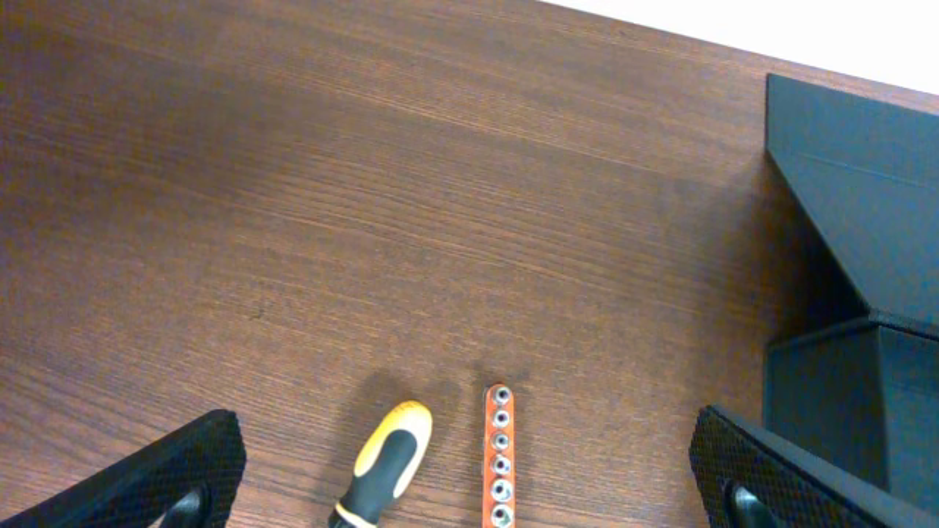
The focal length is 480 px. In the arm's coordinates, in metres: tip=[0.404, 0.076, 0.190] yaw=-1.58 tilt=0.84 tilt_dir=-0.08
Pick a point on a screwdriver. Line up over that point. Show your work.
Screwdriver: at (396, 446)
Going straight down, the gripper lands at: (443, 447)
Offset right in the image ≈ -0.025 m
Offset up in the image ≈ 0.000 m
Image right, in the arm's axes = (cos(yaw), sin(yaw)) = (cos(-1.58), sin(-1.58)) = (-0.009, -1.000)
Image up, in the arm's axes = (-sin(yaw), cos(yaw)) = (1.000, -0.009)
Move = offset right * image right + offset up * image up = -0.025 * (-0.009, -1.000) + 0.000 * (1.000, -0.009) = (0.000, 0.025) m
Goal = tip + move = (0.404, 0.076) + (0.000, 0.025) = (0.404, 0.101) m
Length of the move = sqrt(0.000^2 + 0.025^2) = 0.025 m
Lined up before the move (within 0.02 m)? 0.025 >= 0.02, so no
